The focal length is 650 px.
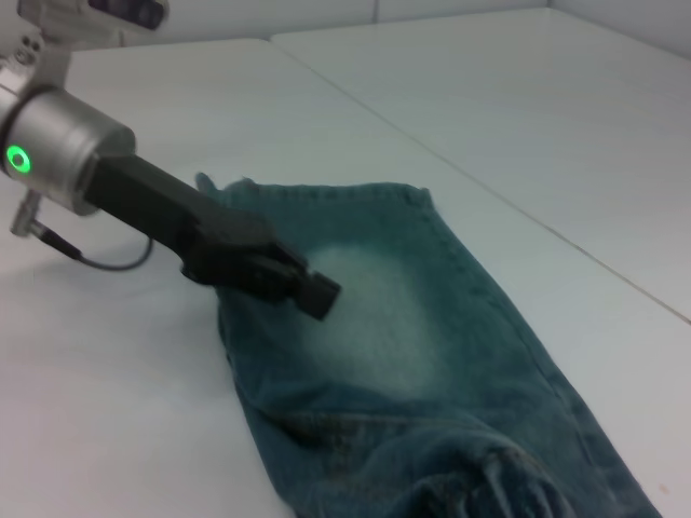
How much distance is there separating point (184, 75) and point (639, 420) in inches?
25.37

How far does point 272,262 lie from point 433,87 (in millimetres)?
537

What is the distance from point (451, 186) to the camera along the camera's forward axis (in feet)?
2.068

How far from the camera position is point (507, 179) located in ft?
2.138

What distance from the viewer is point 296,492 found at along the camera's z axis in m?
0.336

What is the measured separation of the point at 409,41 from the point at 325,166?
45.1 centimetres

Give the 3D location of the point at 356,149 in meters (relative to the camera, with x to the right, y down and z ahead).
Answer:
(0.005, -0.116, 0.679)

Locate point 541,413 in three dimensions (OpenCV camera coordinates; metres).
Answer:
(0.111, 0.090, 0.386)

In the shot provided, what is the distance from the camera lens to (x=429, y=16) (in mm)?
1116

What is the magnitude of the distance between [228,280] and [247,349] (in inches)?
2.26

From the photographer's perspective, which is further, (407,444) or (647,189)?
(647,189)

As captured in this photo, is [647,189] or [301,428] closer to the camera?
[301,428]

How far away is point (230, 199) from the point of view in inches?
21.74

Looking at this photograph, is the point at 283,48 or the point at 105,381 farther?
the point at 283,48

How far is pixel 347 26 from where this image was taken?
1036 mm

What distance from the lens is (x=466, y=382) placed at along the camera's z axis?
40.5 centimetres

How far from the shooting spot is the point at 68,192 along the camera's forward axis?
14.99 inches

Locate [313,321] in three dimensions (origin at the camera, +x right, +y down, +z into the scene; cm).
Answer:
(-2.6, 4.0, 43.7)

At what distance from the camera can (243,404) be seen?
382 mm

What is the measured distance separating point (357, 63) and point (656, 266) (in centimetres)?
51.3

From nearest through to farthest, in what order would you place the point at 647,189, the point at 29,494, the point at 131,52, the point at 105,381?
the point at 29,494
the point at 105,381
the point at 647,189
the point at 131,52

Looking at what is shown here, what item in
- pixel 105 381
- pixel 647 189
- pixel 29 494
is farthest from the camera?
pixel 647 189

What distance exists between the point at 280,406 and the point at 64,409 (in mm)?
121
